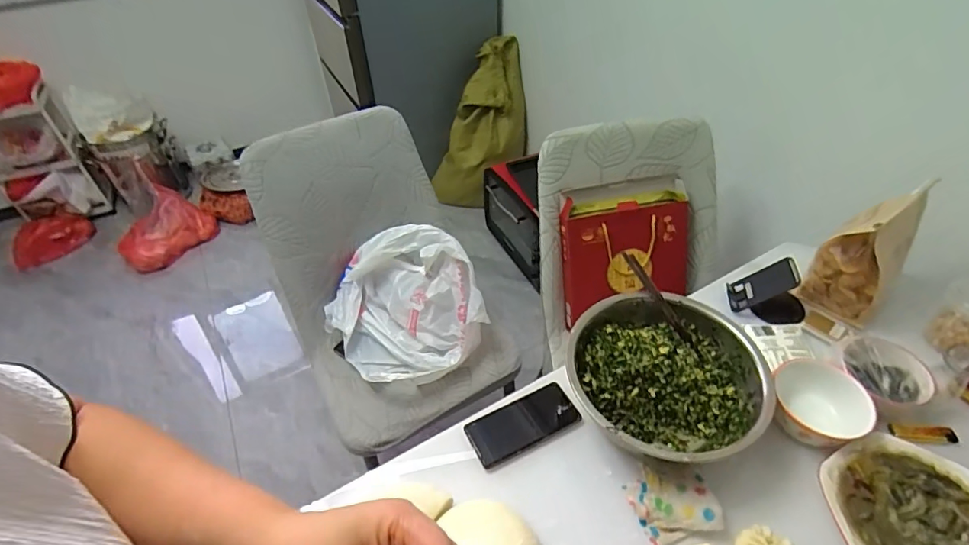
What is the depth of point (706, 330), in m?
0.654
